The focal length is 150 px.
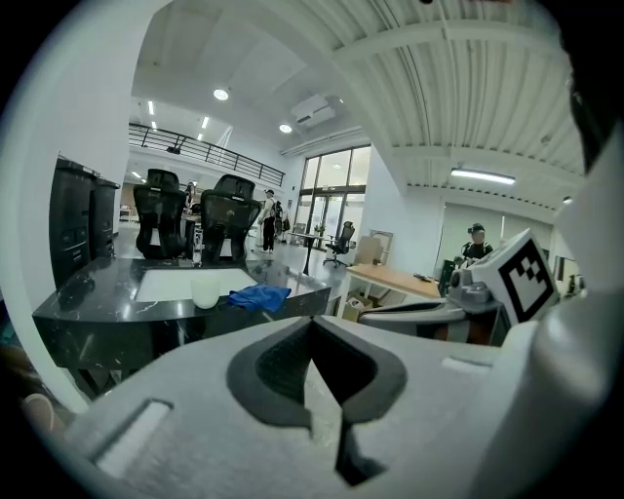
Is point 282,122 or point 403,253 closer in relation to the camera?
point 403,253

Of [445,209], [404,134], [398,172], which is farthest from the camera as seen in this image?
[445,209]

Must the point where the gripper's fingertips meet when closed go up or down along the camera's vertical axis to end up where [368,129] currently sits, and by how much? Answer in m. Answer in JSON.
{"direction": "up", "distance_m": 1.673}

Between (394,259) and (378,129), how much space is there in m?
3.31

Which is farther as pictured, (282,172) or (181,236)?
(282,172)

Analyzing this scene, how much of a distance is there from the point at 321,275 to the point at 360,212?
9.763 feet

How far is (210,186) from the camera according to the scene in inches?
180.08

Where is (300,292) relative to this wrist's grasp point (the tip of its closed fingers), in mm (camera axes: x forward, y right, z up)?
(461, -52, -129)

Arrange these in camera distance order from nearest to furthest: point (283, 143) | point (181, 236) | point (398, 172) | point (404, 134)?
point (181, 236), point (404, 134), point (398, 172), point (283, 143)

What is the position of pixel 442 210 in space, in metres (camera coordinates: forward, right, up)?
(3.066, 3.441, 0.990)

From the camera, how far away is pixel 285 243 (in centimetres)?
611.5

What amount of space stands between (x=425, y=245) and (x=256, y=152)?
7.10 metres

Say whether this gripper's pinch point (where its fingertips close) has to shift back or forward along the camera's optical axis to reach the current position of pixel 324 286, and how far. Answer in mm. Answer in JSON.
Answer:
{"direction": "forward", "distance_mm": 572}

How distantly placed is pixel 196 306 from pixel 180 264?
38.0 centimetres

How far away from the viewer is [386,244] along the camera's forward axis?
3.95 meters

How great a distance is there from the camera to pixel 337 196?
543.3cm

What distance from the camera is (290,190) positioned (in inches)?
257.83

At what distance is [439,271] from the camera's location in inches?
123.83

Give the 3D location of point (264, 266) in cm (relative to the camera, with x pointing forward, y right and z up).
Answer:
(84.5, -27.9, -11.4)

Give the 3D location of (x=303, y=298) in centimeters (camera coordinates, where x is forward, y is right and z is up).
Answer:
(56.0, -3.1, -20.3)

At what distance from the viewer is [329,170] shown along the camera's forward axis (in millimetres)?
5701

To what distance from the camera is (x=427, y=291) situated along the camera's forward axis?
3.786ft

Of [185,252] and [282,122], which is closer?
[185,252]

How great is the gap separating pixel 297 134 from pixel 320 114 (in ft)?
5.92

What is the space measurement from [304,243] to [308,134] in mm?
4659

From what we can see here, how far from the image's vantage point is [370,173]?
426.4 centimetres

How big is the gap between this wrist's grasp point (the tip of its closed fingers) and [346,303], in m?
2.02
